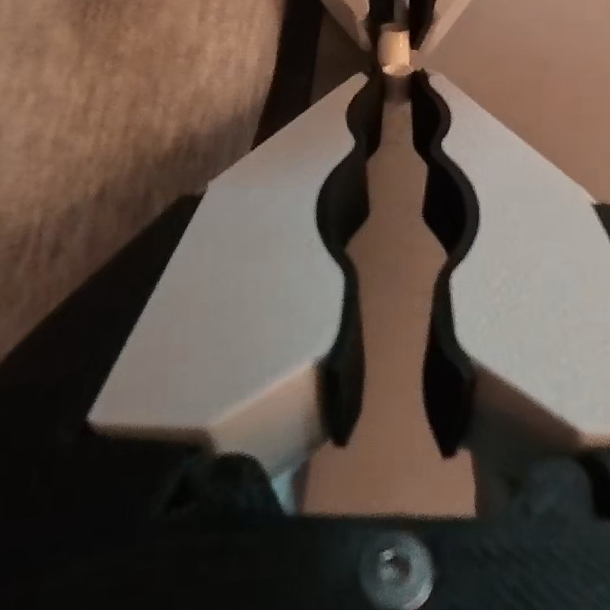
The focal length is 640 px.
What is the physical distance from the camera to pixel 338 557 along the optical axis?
5.8 cm

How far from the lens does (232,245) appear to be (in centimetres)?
8.9

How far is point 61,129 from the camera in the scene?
0.389ft

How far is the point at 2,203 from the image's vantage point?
0.382 feet

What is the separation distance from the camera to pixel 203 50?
0.122m

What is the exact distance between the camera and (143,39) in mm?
118

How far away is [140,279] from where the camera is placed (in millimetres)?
87

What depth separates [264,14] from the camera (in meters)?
0.126

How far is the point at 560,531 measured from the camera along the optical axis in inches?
2.24
